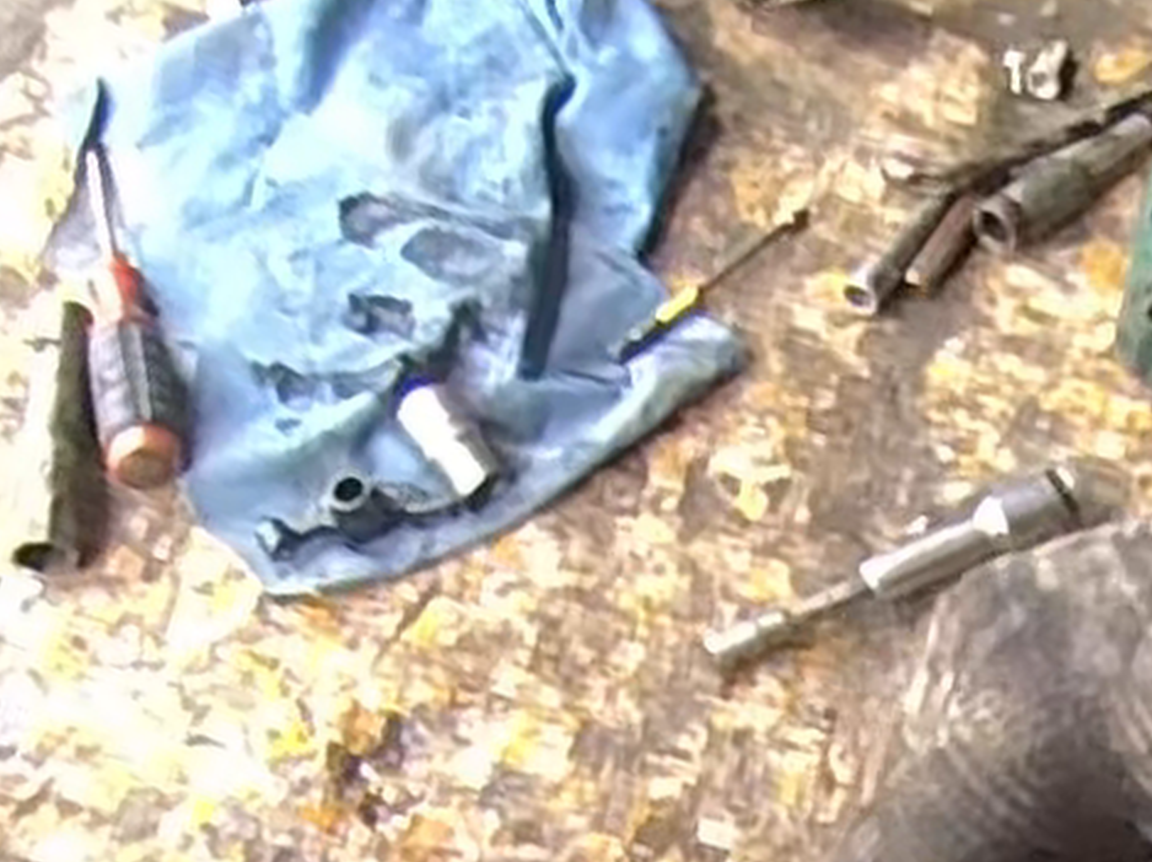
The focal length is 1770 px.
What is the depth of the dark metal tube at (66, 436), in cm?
57.9
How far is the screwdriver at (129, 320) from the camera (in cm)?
60.3
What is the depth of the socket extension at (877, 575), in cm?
55.5
